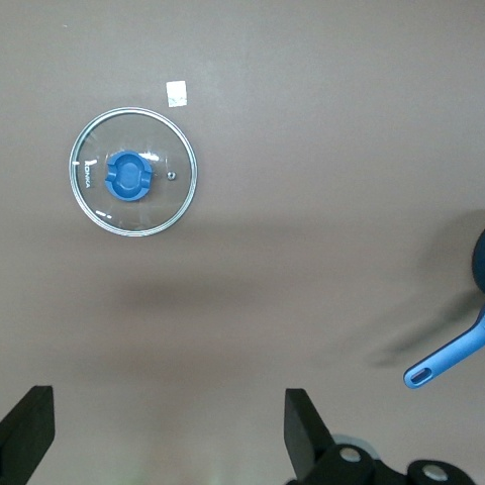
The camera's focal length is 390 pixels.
Vertical TCP aim correction toward the small white tag located at column 176, row 88 (wrist cam)	Up.
camera-to-blue knob located at column 128, row 177 distance	0.513 m.
L/R offset from the fingertips to the blue knob located at column 128, row 177	Left: 0.078 m.
vertical error from the gripper's centerline to the blue knob located at column 128, row 177, wrist view	Up: 0.122 m.
fingertip plane to the small white tag located at column 176, row 88	0.363 m.
